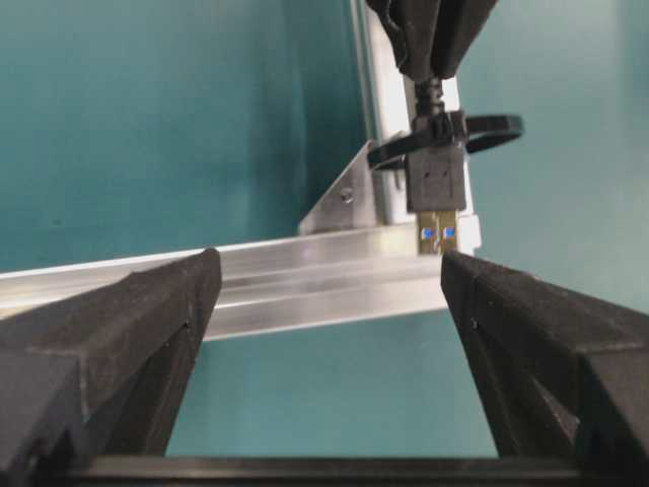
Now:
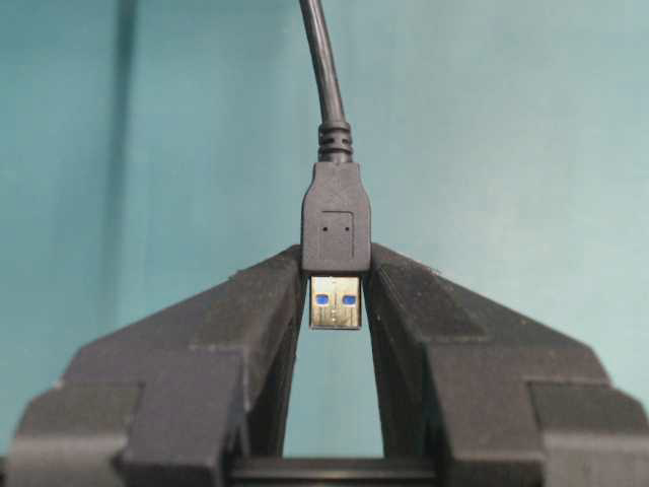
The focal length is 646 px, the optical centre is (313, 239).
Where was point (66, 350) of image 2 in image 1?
out of view
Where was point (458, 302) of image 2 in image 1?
on the gripper
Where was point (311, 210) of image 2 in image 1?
moved
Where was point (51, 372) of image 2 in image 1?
out of view
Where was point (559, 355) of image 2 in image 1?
on the gripper
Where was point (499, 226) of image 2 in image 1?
out of view
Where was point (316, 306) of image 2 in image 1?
moved
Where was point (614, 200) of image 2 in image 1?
out of view
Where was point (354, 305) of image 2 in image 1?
moved
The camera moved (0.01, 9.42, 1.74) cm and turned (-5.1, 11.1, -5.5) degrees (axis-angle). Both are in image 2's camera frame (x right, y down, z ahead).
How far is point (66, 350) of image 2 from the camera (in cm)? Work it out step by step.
Same point in image 1: out of view, so can't triangulate
Estimated depth: about 21.7 cm
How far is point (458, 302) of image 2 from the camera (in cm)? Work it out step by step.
Same point in image 1: it moves with the camera, so can't triangulate
Estimated depth: about 11.3 cm
